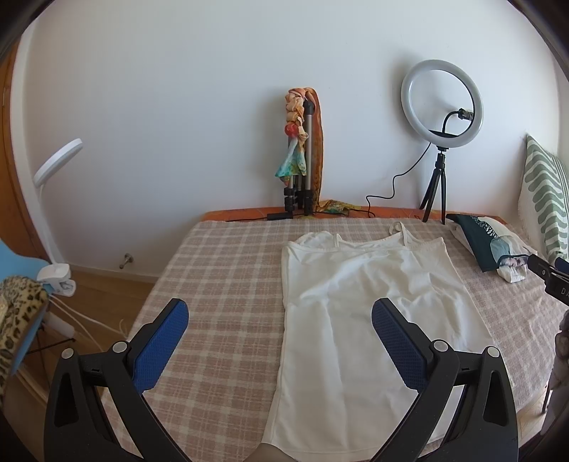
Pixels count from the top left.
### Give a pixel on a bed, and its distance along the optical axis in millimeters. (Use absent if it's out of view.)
(228, 284), 382mm

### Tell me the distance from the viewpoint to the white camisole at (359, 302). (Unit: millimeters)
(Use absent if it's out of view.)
321mm

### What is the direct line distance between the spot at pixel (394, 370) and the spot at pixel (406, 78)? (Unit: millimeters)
630mm

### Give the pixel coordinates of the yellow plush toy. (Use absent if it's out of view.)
absent

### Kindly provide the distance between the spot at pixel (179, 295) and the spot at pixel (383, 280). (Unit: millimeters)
370mm

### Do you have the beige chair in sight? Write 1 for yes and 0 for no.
0

